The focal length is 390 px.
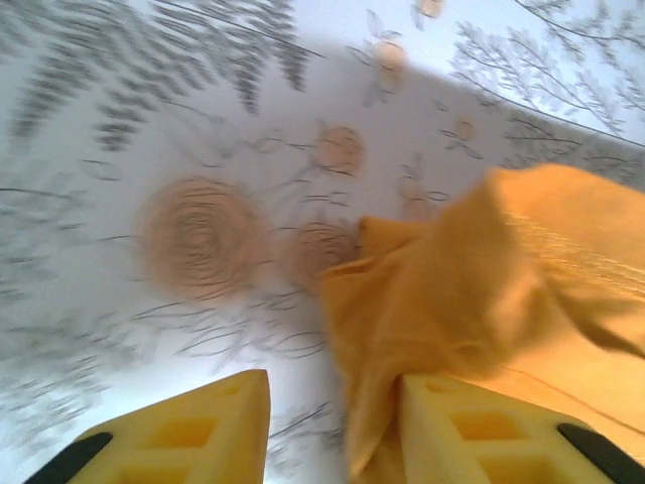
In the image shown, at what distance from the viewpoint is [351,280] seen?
0.13m

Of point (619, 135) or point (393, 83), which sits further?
point (619, 135)

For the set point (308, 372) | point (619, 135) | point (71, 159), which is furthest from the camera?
point (619, 135)

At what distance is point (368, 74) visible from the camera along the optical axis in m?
0.15

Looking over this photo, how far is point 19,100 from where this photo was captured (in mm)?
109

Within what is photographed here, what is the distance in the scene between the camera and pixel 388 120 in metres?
0.15

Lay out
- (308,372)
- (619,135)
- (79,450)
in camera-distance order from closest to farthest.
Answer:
(79,450), (308,372), (619,135)

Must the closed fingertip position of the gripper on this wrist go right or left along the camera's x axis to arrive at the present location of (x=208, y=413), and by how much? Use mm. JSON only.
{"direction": "left", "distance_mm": 23}

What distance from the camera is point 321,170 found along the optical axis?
5.54 inches

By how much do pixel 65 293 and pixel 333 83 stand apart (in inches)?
4.37

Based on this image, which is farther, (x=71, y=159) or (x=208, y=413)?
(x=71, y=159)

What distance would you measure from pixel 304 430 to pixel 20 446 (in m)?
0.08

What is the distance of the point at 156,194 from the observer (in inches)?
4.76

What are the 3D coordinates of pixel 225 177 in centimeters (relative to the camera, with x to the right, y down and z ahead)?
(-3.3, -2.1, 12.9)

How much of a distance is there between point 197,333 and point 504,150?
0.478 feet

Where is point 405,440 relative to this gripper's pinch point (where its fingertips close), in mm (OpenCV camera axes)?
(16, 9, -8)

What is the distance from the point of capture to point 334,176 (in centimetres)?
14.2

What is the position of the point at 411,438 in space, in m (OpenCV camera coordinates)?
(0.018, 0.040, 0.080)

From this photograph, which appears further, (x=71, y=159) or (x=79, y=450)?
(x=71, y=159)

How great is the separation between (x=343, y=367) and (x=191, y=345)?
0.163ft

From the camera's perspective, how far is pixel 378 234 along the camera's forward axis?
0.14 m

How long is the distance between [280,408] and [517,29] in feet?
0.62

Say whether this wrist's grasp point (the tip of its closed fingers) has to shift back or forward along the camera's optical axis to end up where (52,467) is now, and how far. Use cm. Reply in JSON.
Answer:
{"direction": "back", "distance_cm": 3.7}

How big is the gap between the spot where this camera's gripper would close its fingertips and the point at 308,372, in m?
0.05

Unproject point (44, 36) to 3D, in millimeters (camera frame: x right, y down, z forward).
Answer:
(-80, -59, 111)

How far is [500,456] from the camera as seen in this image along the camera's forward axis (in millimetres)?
58

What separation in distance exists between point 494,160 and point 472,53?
0.152ft
